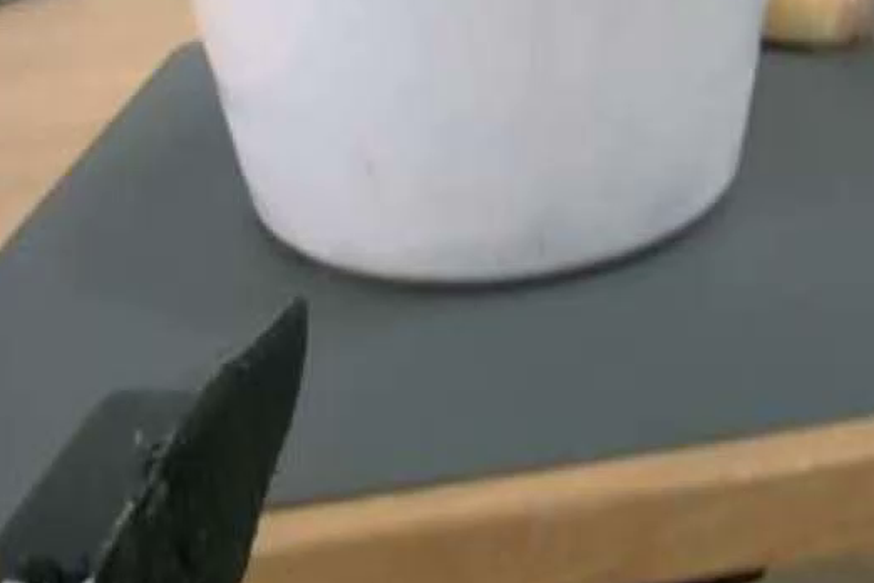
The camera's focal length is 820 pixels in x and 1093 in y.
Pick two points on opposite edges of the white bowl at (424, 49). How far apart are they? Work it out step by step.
True size ≈ 17.4 cm
Edge pixels: (208, 53), (757, 43)
Size in the image = √((757 − 208)² + (53 − 43)²) = 549 px
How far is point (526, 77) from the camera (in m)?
0.217
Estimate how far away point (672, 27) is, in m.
0.228
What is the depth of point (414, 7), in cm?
20.5
